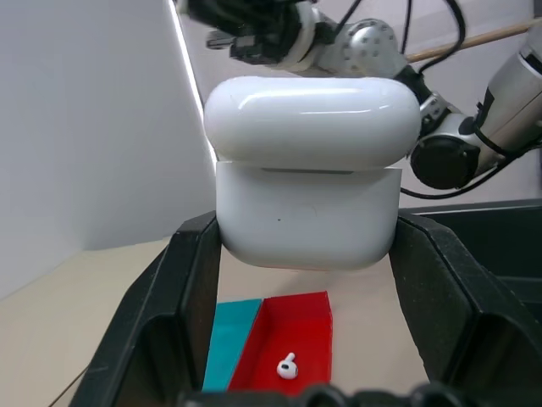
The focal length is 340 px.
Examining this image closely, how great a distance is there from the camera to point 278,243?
89 mm

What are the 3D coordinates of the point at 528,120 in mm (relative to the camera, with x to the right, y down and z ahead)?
(225, -74, 289)

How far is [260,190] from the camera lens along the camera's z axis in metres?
0.087

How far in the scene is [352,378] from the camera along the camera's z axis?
0.866 ft

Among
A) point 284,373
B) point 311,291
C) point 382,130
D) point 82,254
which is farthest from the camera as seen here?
point 82,254

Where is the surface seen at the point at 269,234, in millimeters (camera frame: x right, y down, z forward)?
(0, 8, 89)

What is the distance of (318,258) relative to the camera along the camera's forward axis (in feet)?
0.292

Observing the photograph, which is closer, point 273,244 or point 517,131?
point 273,244

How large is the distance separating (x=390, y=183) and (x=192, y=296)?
0.054 m

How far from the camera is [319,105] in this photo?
7.2 centimetres

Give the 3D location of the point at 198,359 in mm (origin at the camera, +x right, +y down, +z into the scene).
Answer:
(-15, 32, 69)

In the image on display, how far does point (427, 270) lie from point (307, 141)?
0.039 meters

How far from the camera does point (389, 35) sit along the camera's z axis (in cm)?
34.1

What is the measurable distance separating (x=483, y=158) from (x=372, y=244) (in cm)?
31.4

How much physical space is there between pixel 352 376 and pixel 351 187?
23.6cm

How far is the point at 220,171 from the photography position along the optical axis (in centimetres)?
8.9

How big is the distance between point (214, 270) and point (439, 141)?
326 mm

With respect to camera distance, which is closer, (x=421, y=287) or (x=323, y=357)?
(x=421, y=287)

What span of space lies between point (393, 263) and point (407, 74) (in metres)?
0.323

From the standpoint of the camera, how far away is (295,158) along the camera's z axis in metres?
0.078

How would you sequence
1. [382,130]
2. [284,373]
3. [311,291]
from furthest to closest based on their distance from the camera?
1. [311,291]
2. [284,373]
3. [382,130]

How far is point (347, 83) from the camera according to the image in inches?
2.89

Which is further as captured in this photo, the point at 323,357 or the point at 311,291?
the point at 311,291
